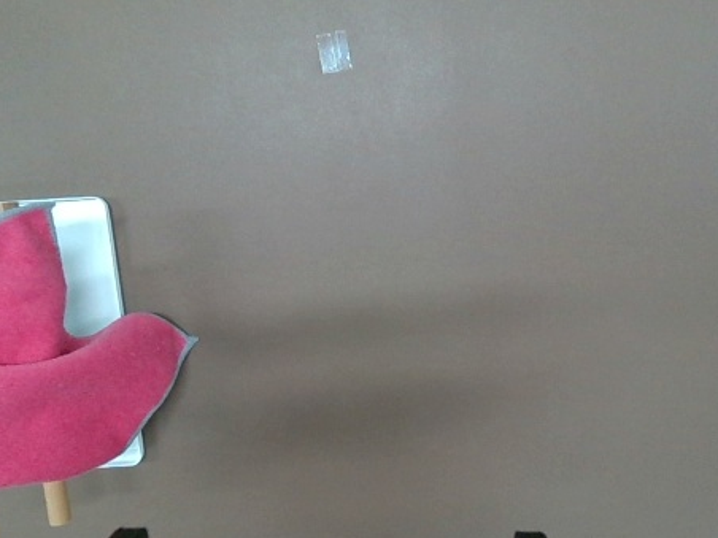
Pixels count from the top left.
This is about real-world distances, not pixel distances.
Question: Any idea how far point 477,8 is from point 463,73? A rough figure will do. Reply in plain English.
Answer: Just about 51 mm.

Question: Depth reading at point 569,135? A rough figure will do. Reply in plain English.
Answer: 520 mm, roughly.

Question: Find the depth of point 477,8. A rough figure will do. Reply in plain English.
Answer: 506 mm, roughly.

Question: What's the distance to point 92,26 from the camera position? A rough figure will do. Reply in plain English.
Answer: Depth: 507 mm.

